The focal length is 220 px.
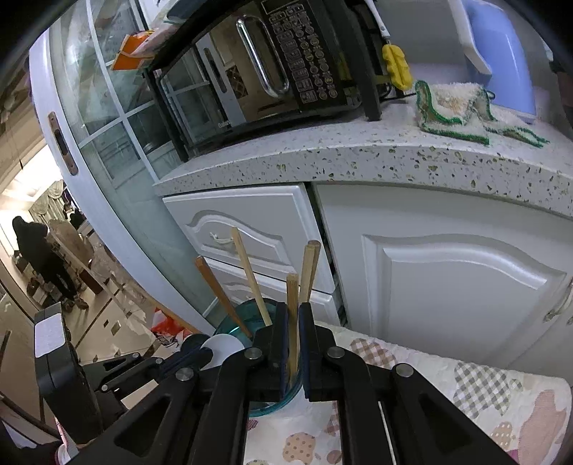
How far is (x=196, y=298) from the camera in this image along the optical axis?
2.448 ft

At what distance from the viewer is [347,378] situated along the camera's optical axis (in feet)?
0.208

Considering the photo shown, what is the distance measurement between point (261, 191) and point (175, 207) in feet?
1.078

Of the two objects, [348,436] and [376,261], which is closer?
[348,436]

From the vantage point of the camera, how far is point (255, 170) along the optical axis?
10.92 inches

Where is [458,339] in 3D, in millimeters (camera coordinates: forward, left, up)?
(306, -323, -163)

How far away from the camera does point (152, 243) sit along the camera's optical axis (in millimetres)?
582

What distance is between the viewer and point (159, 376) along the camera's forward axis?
147 mm

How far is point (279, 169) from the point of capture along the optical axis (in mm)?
256

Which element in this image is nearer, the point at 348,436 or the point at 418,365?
the point at 348,436

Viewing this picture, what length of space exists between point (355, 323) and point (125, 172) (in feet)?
2.391

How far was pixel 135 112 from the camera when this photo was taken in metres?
0.421

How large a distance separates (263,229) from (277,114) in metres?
0.198

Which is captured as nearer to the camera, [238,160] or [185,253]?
[238,160]

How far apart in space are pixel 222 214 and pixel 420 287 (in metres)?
0.368

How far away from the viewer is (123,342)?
4.049ft

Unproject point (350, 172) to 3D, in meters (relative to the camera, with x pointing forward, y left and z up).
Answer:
(0.208, -0.063, 0.083)

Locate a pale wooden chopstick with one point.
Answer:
(292, 314)
